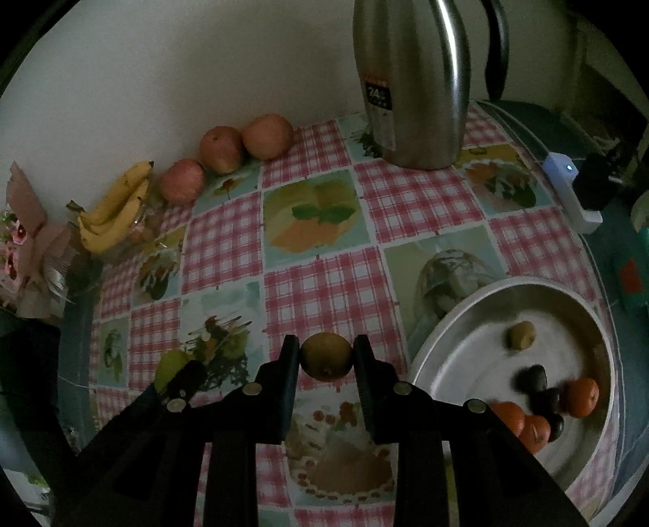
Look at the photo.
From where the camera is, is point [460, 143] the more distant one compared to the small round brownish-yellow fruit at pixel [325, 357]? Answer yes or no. Yes
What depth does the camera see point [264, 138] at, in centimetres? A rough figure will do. Roughly 30 centimetres.
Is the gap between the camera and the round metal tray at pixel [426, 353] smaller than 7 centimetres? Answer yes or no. No
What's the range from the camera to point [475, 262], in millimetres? Approximately 207 millimetres.
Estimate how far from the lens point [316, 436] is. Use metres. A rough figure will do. Somewhere near 0.19 metres.
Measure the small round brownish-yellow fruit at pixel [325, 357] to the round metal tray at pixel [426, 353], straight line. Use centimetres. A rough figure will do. I get 9 centimetres.
